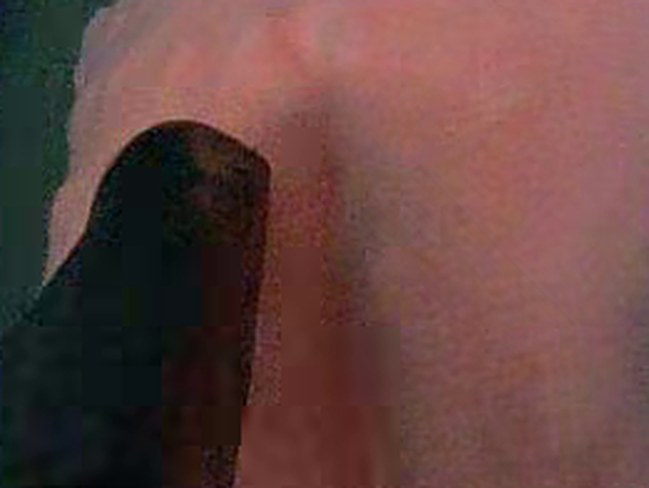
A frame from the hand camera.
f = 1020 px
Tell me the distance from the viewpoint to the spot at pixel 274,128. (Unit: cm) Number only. 10.4
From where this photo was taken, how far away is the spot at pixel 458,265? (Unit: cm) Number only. 8.8
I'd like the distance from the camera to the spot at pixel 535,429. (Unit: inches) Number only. 3.2
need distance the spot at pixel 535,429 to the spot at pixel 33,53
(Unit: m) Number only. 0.234
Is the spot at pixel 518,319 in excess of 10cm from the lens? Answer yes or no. No.
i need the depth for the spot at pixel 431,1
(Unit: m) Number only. 0.101
